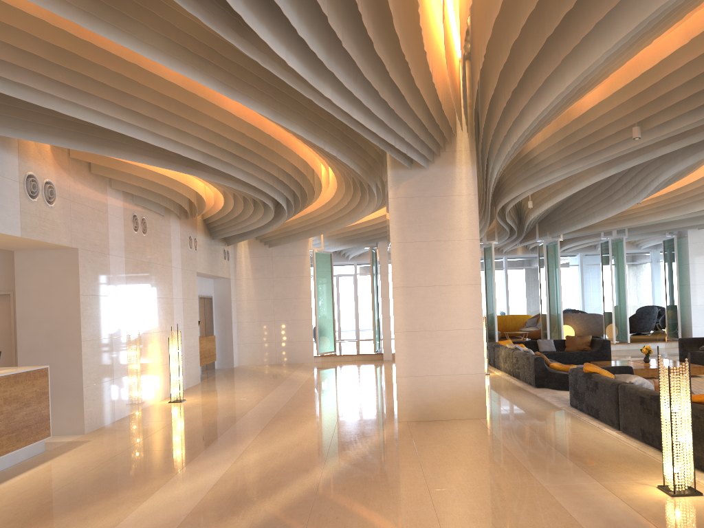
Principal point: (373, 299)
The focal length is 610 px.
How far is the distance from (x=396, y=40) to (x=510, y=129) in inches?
83.8

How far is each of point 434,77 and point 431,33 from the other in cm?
43

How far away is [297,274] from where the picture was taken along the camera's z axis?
18375 millimetres

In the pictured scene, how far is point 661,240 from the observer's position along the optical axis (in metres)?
22.3

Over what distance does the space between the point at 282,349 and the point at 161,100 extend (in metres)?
12.6

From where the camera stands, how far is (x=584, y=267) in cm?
2583

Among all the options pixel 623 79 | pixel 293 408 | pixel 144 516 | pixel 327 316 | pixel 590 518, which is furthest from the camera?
pixel 327 316

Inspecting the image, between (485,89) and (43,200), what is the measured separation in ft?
18.3

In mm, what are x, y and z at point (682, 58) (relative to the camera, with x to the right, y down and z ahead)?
(2990, -2325, 5896)

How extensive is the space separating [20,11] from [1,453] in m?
4.52

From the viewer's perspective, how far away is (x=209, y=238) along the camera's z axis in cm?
1558

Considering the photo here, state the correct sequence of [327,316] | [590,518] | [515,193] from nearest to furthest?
[590,518] → [515,193] → [327,316]

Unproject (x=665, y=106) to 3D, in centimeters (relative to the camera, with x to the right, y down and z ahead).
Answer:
(320, -211, 667)

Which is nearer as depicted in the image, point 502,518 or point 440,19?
point 502,518

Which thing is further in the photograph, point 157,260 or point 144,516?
point 157,260

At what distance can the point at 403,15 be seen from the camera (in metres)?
5.44

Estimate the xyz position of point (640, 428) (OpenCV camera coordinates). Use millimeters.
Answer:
(2924, 1416, 6669)

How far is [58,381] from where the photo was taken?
8498mm

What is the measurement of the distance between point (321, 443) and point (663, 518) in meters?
3.98

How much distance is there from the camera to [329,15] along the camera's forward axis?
4.37 meters

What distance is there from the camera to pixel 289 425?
8.54m

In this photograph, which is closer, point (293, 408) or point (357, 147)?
point (357, 147)

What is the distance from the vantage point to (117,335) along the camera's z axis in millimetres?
9703
